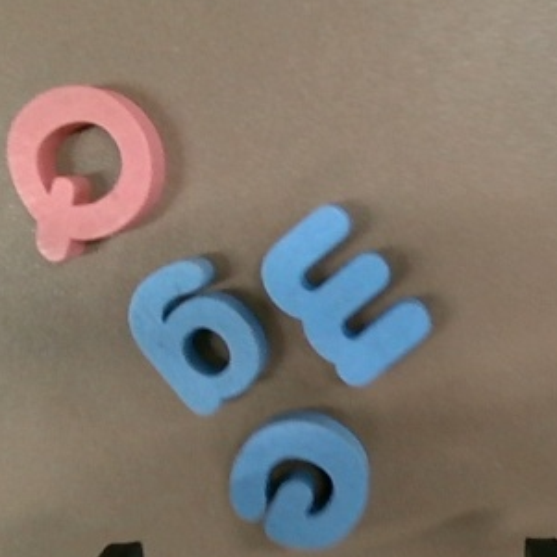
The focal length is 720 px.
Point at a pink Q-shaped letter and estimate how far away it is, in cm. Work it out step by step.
Position in the image: (63, 211)
Edge pixels: (59, 88), (114, 231)
Apparent span = sqrt((114 - 59)**2 + (231 - 88)**2) = 153 px
Real span ~ 3.2 cm
Depth = focal length * real span / apparent span = 720 * 3.2 / 153 = 15.1 cm
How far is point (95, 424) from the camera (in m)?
0.17
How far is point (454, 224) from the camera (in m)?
0.16
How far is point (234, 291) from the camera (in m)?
0.16
